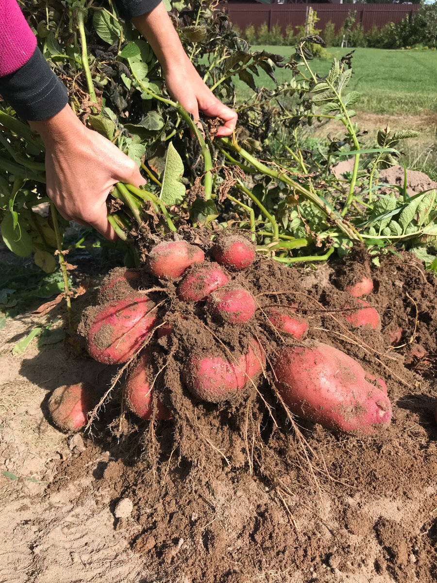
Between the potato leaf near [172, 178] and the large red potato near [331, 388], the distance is 28.1 cm.
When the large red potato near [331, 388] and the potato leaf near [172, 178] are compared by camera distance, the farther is the potato leaf.
